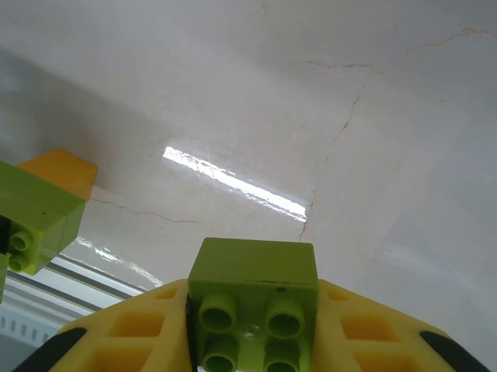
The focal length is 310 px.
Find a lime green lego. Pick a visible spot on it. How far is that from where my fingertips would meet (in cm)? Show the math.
Where the fingertips would meet: pixel (251, 294), depth ≈ 9.4 cm
Lime green lego: pixel (252, 288), depth ≈ 7.2 cm
Ahead = object depth − fingertip depth = 7.2 − 9.4 = -2.2 cm
Right of the fingertips ≈ 0.0 cm
Down from the fingertips ≈ -0.9 cm
Straight-line distance = √(ahead² + right² + down²) = √((-2.2)² + 0.0² + (-0.9)²) = 2.4 cm
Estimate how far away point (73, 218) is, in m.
0.178
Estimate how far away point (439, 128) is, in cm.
18.0
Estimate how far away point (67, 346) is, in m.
0.058
